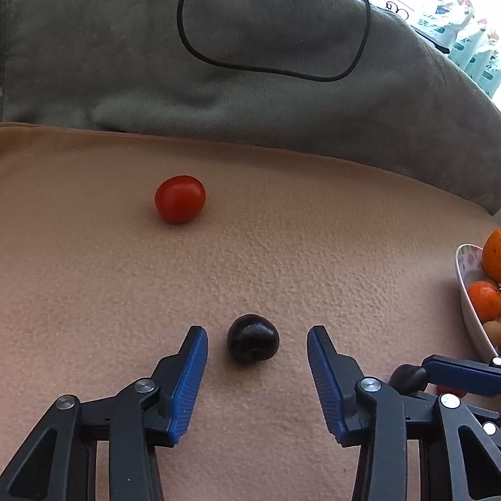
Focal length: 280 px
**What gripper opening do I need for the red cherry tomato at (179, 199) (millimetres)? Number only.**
33

